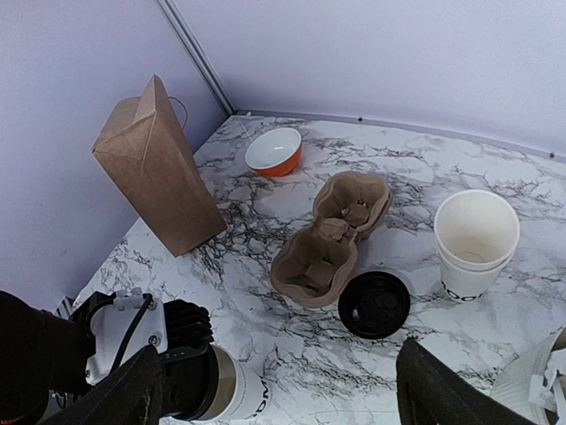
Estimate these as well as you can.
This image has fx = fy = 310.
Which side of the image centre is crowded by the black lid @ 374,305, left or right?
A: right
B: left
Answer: A: right
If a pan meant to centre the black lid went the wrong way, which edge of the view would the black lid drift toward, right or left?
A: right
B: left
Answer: A: right
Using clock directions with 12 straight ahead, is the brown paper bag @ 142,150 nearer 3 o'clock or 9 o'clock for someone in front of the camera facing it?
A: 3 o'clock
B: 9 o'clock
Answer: A: 3 o'clock
